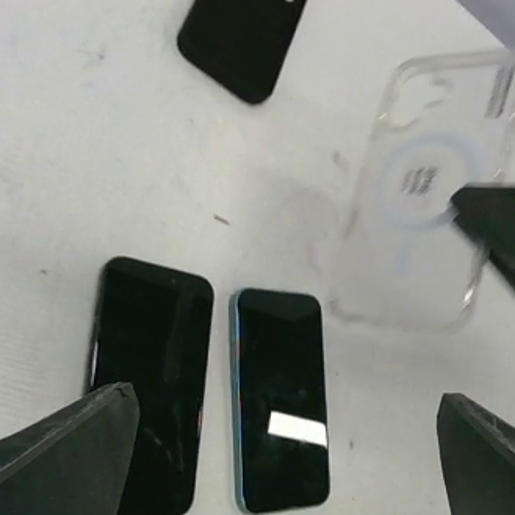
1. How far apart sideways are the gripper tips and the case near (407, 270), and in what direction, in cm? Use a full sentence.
The off-center distance of the case near (407, 270) from the gripper centerline is 5.5 cm right.
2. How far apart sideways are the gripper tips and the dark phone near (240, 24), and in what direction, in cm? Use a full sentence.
The off-center distance of the dark phone near (240, 24) from the gripper centerline is 4.8 cm left.
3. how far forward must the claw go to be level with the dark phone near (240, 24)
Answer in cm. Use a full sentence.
The fingertips would draw even with the dark phone near (240, 24) after a forward move of 37.2 cm.
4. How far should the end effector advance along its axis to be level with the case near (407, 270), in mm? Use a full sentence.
In the pointing direction, the distance still to close between the jaws and the case near (407, 270) is 140 mm.
